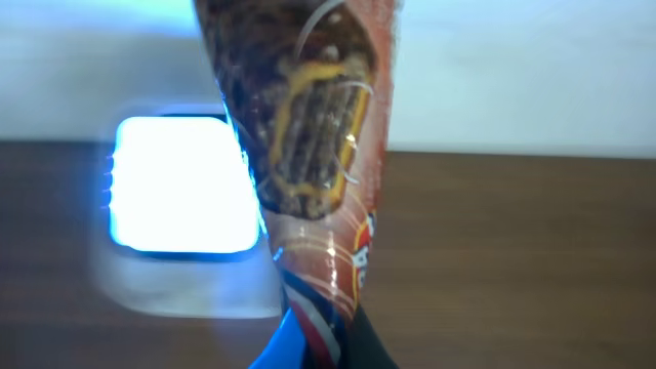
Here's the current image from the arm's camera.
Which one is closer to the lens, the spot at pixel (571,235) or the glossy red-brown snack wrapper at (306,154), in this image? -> The glossy red-brown snack wrapper at (306,154) sits closer.
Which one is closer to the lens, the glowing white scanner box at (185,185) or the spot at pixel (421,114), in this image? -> The glowing white scanner box at (185,185) sits closer.
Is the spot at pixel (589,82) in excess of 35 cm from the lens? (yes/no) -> No
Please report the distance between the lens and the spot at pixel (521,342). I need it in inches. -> Around 8.8 in.
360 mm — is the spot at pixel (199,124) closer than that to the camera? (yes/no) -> Yes
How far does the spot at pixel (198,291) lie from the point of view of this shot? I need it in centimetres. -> 22.9 cm or so.
